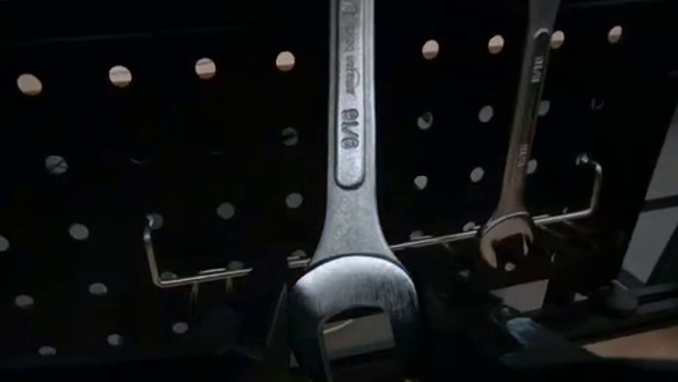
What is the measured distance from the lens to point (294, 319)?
76mm

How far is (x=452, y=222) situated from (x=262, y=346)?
19.0 centimetres

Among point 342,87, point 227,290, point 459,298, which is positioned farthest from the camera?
point 227,290

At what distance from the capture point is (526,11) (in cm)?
19.6

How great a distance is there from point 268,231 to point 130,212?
0.063m

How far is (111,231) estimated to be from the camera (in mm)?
181

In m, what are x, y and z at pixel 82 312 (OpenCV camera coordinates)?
(-0.122, 0.058, 0.194)

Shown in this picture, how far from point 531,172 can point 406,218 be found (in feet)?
0.243

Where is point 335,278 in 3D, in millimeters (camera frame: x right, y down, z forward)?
(-1, 18, 89)

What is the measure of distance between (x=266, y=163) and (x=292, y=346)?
114 millimetres

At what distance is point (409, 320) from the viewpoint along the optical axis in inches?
3.58

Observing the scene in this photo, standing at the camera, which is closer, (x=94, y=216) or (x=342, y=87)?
(x=342, y=87)

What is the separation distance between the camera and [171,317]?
210 millimetres

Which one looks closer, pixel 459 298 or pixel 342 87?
pixel 459 298

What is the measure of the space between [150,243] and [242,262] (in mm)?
44

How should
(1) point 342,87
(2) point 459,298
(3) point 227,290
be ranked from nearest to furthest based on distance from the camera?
1. (2) point 459,298
2. (1) point 342,87
3. (3) point 227,290

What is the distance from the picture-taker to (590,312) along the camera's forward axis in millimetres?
286

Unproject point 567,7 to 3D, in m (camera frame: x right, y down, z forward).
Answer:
(0.104, -0.084, 0.201)

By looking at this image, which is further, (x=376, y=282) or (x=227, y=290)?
(x=227, y=290)

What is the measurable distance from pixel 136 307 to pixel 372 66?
0.167 metres

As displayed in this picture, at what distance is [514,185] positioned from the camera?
196mm

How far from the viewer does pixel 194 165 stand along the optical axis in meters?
0.180

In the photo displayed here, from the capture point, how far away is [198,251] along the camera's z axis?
0.649 ft
